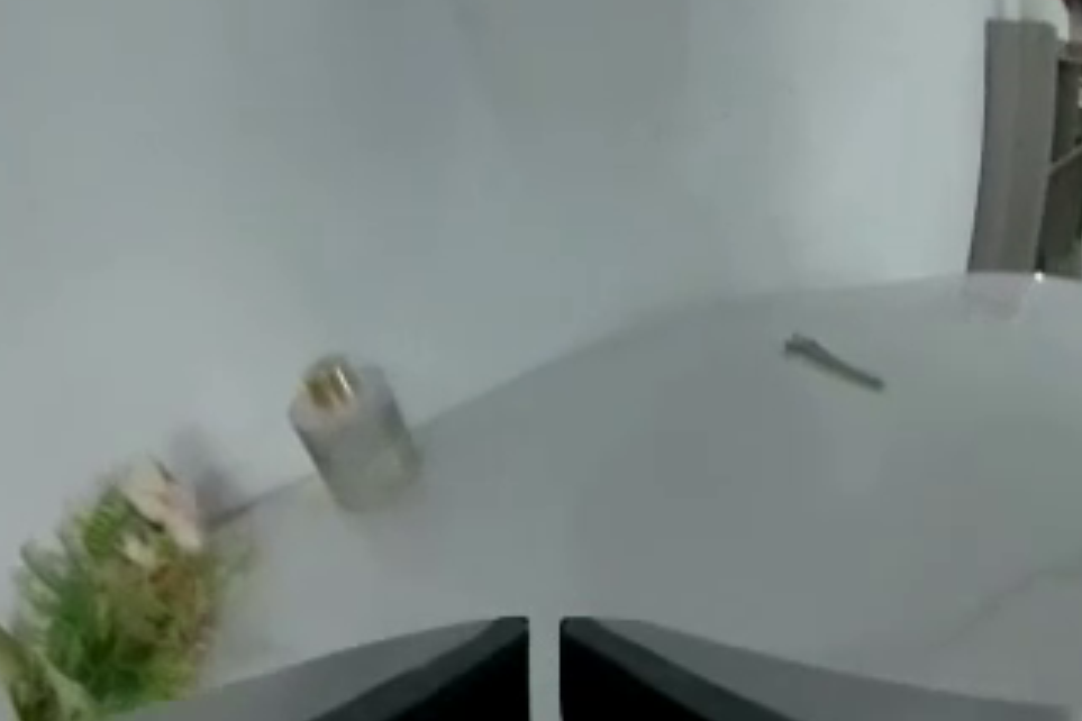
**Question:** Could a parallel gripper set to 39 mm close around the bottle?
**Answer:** Nope.

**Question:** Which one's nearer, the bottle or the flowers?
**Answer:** flowers

